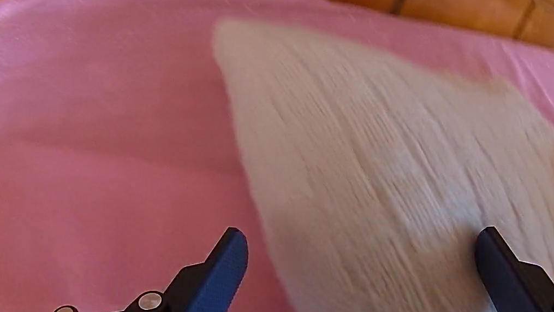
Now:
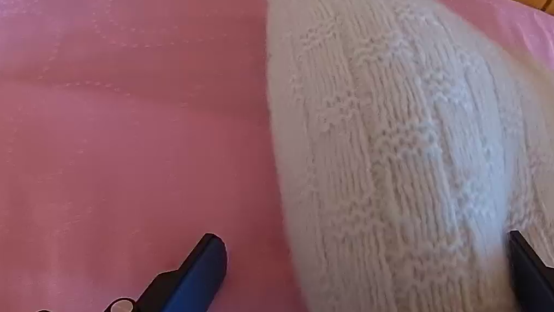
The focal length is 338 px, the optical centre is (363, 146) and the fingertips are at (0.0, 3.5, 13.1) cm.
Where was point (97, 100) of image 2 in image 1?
[103, 161]
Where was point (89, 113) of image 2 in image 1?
[98, 173]
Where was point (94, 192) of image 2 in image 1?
[106, 241]
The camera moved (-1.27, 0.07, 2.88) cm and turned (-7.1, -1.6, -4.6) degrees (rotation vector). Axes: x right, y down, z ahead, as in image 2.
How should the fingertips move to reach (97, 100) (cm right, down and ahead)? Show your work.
In image 1: (103, 161)
Lens distortion: too large to triangulate
Depth ~ 13.9 cm
Right of the camera ~ -14.3 cm
Down from the camera ~ -2.5 cm
Offset = (right, down, depth) - fingertips = (-14.3, -2.5, 13.9) - (0.0, 3.5, 13.1) = (-14.3, -6.0, 0.8) cm
If I closed now, would that point be between the fingertips? no
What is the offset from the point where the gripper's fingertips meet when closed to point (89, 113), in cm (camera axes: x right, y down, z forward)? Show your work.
In image 1: (98, 173)
Lens distortion: too large to triangulate
Depth ~ 13.3 cm
Right of the camera ~ -14.3 cm
Down from the camera ~ -1.7 cm
Offset = (right, down, depth) - fingertips = (-14.3, -1.7, 13.3) - (0.0, 3.5, 13.1) = (-14.3, -5.2, 0.2) cm
If I closed now, would that point be between the fingertips? no
